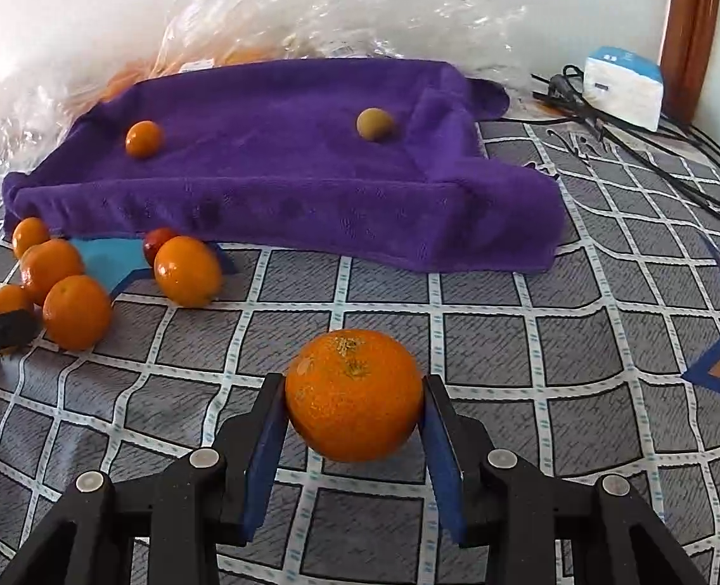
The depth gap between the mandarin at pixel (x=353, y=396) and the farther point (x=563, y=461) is 0.9 inches.
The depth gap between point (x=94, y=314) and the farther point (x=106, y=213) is 1.9 inches.
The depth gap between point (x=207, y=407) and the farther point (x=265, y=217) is 1.8 inches.
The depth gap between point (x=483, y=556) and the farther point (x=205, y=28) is 10.4 inches.
